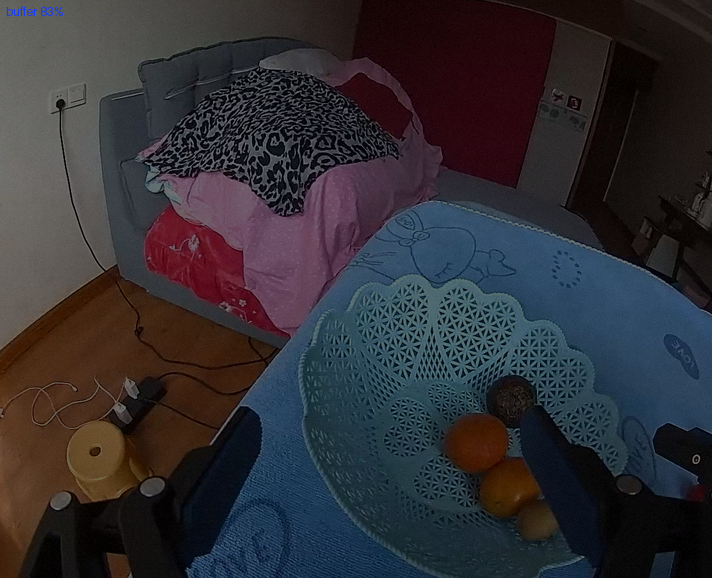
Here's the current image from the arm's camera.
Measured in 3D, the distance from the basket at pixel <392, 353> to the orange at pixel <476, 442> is 9.2 cm.
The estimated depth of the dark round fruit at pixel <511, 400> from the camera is 23.3 cm.
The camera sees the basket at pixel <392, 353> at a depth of 26.1 cm.
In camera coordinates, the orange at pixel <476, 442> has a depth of 19.2 cm.
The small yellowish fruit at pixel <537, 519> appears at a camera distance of 14.6 cm.
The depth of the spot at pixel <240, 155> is 106.2 cm.
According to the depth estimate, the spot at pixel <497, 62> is 264.5 cm from the camera.
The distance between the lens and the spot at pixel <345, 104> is 133.1 cm.
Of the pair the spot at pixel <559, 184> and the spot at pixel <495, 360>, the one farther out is the spot at pixel <559, 184>.
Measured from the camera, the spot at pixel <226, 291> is 123.5 cm away.
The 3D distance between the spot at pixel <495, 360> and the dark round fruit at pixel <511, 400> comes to 4.4 cm.
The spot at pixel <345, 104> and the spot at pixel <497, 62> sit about 226.2 cm from each other.
